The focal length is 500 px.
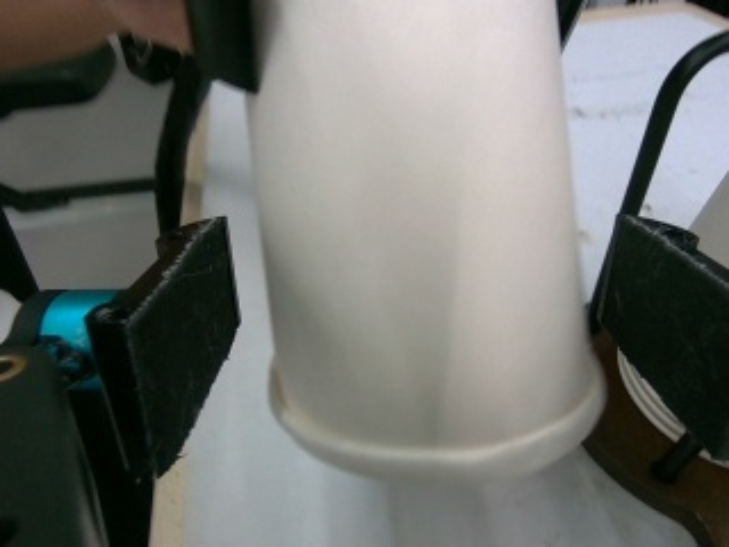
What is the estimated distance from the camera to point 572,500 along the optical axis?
17.1cm

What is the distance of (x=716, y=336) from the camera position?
7.5 centimetres

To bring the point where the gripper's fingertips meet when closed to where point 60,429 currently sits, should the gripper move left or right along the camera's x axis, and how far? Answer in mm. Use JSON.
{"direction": "left", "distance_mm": 46}

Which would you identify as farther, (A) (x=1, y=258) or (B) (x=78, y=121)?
(B) (x=78, y=121)

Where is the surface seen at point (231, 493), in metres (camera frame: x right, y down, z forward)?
(-0.048, 0.080, 0.181)

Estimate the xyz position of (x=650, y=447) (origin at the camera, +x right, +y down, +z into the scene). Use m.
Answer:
(0.101, 0.062, 0.171)

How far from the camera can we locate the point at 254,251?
0.279 meters

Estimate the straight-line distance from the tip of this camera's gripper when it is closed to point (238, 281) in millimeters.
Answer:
168

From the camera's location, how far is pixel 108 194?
1.499 m

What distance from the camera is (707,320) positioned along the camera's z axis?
3.00 inches

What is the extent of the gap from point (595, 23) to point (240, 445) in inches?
21.47

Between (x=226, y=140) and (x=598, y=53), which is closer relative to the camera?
(x=226, y=140)

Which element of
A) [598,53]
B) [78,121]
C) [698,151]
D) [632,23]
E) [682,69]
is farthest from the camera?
[78,121]

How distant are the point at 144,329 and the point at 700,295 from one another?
0.282 feet

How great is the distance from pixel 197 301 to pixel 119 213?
1512 millimetres

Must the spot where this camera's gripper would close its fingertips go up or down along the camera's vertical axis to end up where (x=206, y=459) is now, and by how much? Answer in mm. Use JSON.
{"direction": "down", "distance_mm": 65}

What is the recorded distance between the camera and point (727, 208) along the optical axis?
13.7cm

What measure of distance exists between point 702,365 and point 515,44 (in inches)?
2.49

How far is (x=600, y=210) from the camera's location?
0.937ft

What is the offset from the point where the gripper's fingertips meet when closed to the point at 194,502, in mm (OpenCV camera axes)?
(-73, 76, 67)

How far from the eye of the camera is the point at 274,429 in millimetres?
199

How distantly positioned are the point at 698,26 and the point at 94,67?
567mm

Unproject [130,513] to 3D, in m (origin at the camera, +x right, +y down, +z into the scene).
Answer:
(-0.032, 0.033, 0.069)

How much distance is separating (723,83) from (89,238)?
1414mm

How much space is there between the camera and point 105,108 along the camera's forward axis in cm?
191.2

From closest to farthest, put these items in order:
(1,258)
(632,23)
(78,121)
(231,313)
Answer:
(231,313)
(1,258)
(632,23)
(78,121)
